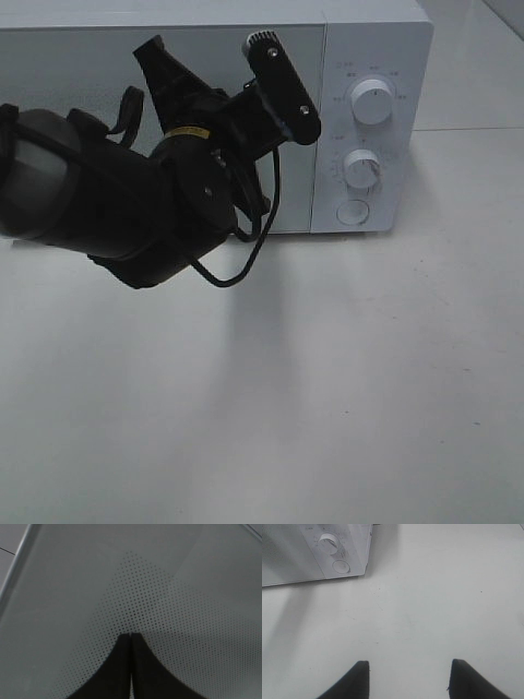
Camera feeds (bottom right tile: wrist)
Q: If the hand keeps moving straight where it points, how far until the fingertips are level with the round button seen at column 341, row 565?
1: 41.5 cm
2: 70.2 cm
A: 1
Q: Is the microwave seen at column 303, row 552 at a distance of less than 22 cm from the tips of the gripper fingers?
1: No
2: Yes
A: 1
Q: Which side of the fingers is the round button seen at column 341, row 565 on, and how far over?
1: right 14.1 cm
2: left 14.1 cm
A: 2
